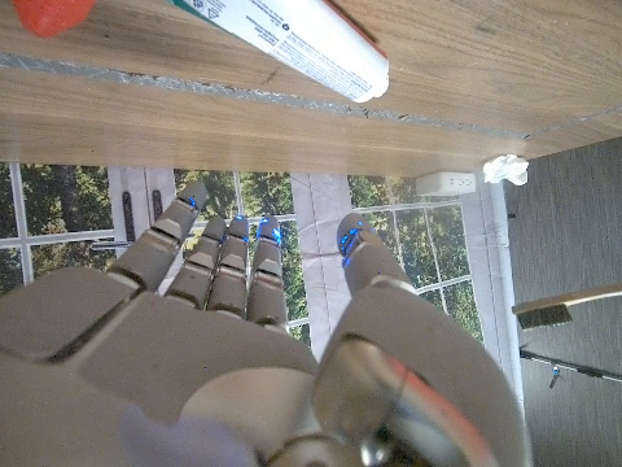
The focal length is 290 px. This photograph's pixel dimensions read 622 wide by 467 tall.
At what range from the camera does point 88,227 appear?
40.8 cm

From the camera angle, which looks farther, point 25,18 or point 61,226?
point 61,226

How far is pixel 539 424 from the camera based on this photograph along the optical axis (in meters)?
1.996

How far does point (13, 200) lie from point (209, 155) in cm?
28.3

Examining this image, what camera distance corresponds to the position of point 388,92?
12.28 inches

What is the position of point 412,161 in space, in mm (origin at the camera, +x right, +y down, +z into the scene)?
(200, -134, 624)

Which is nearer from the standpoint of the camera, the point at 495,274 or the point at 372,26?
the point at 372,26

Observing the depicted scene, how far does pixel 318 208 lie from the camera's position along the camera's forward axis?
24.57 inches

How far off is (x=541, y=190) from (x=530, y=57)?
79.11 inches

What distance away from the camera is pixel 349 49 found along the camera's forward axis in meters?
0.194

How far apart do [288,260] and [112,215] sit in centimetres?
31.7

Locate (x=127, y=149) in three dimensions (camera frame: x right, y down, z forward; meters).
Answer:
(-0.251, -0.106, 0.370)

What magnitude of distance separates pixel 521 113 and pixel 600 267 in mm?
1824

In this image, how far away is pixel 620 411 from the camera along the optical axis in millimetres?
1702

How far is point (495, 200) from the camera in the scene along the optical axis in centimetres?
97.1

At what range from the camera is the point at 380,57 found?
0.710ft

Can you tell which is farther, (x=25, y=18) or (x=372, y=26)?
(x=372, y=26)
